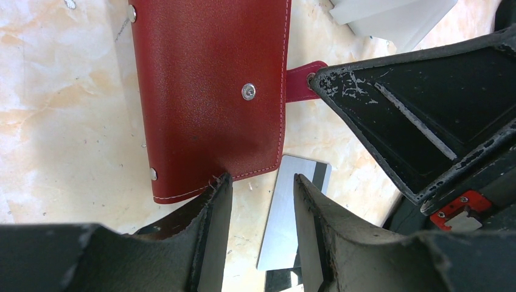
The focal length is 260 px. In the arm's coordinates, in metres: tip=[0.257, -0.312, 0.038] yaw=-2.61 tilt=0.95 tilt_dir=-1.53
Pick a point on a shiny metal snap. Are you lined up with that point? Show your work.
Shiny metal snap: at (247, 89)
Where the gripper would land if lowered straight down: (252, 177)
Error right in the picture ≈ -0.009 m
Error up in the picture ≈ 0.050 m
Picture right, in the arm's axes = (cos(yaw), sin(yaw)) = (cos(-2.61), sin(-2.61)) = (-0.862, -0.507)
Picture up, in the arm's axes = (-sin(yaw), cos(yaw)) = (0.507, -0.862)
Move = error right × picture right + error up × picture up = -0.009 × (-0.862, -0.507) + 0.050 × (0.507, -0.862) = (0.033, -0.039) m
Goal = tip + move = (0.257, -0.312) + (0.033, -0.039) = (0.290, -0.351) m
Length of the move = √(0.033² + (-0.039)²) = 0.051 m
Lined up (within 0.02 m)? 0.051 ≥ 0.02, so no
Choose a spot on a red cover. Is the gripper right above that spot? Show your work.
Red cover: at (210, 44)
Where the gripper would land if lowered straight down: (252, 177)
Error right in the picture ≈ -0.032 m
Error up in the picture ≈ 0.068 m
Picture right, in the arm's axes = (cos(yaw), sin(yaw)) = (cos(-2.61), sin(-2.61)) = (-0.862, -0.507)
Picture up, in the arm's axes = (-sin(yaw), cos(yaw)) = (0.507, -0.862)
Move = error right × picture right + error up × picture up = -0.032 × (-0.862, -0.507) + 0.068 × (0.507, -0.862) = (0.062, -0.042) m
Goal = tip + move = (0.257, -0.312) + (0.062, -0.042) = (0.319, -0.354) m
Length of the move = √(0.062² + (-0.042)²) = 0.075 m
Lined up (within 0.02 m)? 0.075 ≥ 0.02, so no
